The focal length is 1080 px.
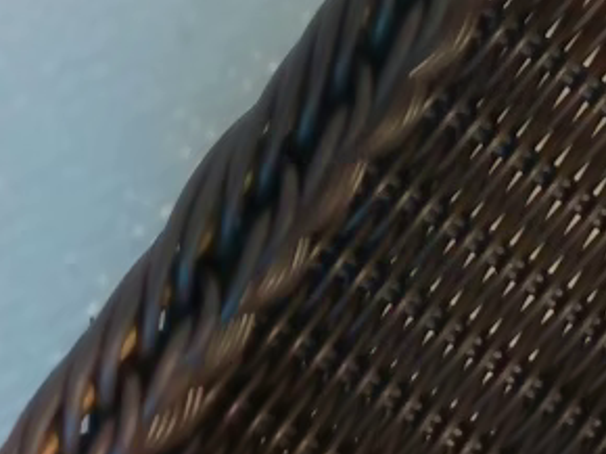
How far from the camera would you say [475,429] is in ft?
0.95

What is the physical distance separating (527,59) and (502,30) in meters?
0.01

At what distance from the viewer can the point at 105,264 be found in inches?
10.93

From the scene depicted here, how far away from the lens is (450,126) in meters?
0.28

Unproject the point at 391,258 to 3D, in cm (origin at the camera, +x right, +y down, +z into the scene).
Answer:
(2.3, 0.8, 28.3)

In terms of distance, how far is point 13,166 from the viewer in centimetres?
27.2

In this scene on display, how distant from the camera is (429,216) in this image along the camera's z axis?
0.28 m

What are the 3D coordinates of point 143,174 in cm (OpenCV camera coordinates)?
(-3.9, -1.3, 27.4)

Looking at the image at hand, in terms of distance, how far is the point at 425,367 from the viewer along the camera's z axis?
28.7 cm

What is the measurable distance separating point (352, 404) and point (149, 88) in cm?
9.7

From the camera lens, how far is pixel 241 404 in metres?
0.29

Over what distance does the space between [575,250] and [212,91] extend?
4.10 inches

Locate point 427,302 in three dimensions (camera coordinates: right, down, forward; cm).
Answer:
(3.3, 2.0, 28.5)

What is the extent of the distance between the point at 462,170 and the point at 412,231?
2.1 centimetres

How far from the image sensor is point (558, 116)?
0.28m

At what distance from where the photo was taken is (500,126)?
0.915ft

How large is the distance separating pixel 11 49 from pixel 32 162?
0.03 meters

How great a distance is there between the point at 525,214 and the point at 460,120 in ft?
0.10
